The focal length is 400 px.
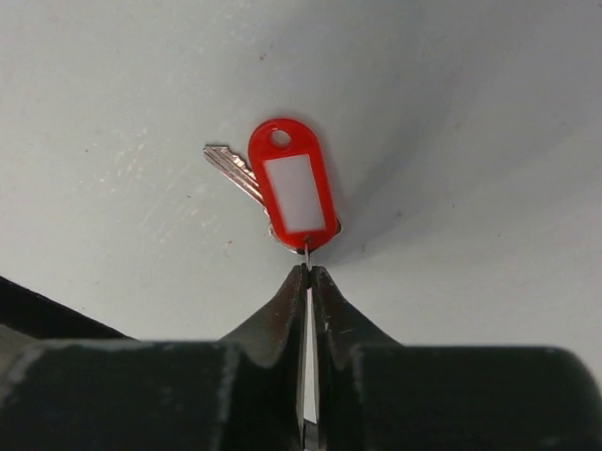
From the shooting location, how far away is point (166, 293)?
0.178 meters

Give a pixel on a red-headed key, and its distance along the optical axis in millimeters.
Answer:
(293, 188), 128 millimeters

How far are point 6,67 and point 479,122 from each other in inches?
5.27

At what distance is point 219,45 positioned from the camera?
0.102 m

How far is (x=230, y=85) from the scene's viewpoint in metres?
0.109

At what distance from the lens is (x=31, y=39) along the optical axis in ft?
0.347

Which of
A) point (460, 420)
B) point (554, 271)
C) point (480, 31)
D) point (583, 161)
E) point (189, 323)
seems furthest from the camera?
point (189, 323)

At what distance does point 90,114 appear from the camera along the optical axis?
0.119m

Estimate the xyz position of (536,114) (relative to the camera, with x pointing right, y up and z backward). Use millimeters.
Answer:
(65, 31, -105)

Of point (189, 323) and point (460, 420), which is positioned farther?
point (189, 323)

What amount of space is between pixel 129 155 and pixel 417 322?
134mm

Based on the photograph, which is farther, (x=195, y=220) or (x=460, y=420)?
(x=195, y=220)

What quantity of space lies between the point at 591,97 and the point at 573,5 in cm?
2.5

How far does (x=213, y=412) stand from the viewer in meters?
0.031

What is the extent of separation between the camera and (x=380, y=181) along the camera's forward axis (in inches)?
4.92

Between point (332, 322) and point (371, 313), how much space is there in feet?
0.295

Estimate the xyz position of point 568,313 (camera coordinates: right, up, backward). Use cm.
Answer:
(11.2, -3.7, -16.0)

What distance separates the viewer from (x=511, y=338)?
17.5 cm
